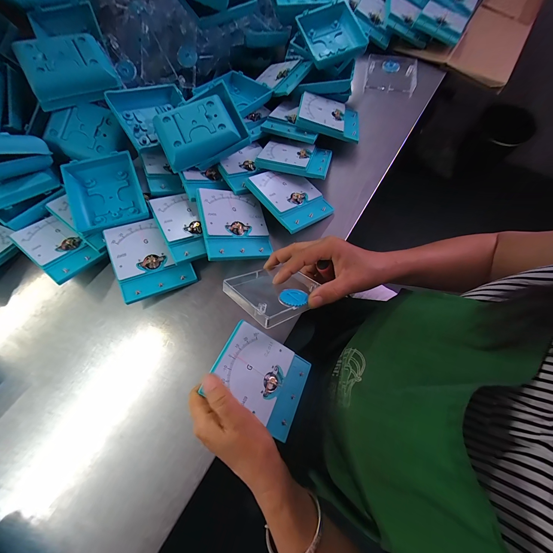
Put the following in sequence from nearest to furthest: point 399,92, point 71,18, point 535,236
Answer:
point 535,236, point 71,18, point 399,92

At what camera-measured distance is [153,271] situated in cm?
34.9

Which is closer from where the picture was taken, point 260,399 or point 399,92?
point 260,399

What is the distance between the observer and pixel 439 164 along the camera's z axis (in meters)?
1.312

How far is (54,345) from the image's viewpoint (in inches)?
13.41

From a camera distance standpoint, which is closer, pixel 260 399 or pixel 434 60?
pixel 260 399

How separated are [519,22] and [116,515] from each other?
1149 millimetres

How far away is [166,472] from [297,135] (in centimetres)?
51.0

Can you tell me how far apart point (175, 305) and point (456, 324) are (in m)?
0.335

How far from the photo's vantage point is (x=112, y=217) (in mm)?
365

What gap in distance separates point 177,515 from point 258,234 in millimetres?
350

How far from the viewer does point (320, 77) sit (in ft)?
1.555

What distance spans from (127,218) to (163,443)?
30.2 centimetres

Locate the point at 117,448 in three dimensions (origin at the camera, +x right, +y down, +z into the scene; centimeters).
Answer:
(-18.9, 20.5, 29.6)

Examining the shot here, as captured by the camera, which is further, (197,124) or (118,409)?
(197,124)

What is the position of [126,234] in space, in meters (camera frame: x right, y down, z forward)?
(-0.214, -0.060, 0.355)

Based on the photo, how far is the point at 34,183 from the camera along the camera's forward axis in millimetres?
373

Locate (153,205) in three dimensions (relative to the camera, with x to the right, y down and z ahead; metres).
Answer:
(-0.181, -0.104, 0.366)

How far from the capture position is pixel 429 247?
34.3cm

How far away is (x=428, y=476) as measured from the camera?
0.535ft

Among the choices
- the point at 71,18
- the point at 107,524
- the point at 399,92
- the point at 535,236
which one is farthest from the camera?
the point at 399,92

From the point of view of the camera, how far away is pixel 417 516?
0.173m

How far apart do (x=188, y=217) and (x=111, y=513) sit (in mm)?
365
